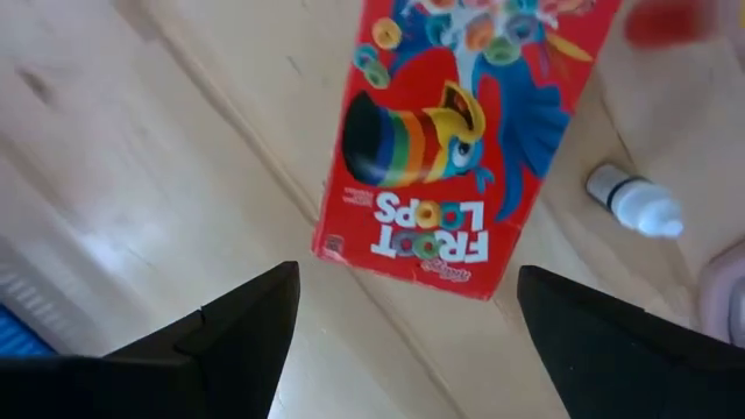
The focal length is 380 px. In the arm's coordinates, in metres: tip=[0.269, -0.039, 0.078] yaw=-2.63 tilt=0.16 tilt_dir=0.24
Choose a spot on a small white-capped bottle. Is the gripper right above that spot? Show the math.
Small white-capped bottle: at (633, 199)
Where the gripper would land: (417, 237)
Offset right in the image ≈ 0.077 m
Offset up in the image ≈ 0.015 m
Image right, in the arm's axes = (cos(yaw), sin(yaw)) = (cos(-2.63), sin(-2.63)) = (-0.872, -0.490)
Image up, in the arm's axes = (-sin(yaw), cos(yaw)) = (0.490, -0.872)
Move = offset right · image right + offset up · image up = 0.077 · (-0.872, -0.490) + 0.015 · (0.490, -0.872) = (-0.060, -0.051) m
New position = tip + move = (0.269, -0.039) + (-0.060, -0.051) = (0.209, -0.090) m
Distance to move = √((-0.060)² + (-0.051)²) = 0.079 m
Lined up (within 0.02 m)? 0.079 ≥ 0.02, so no
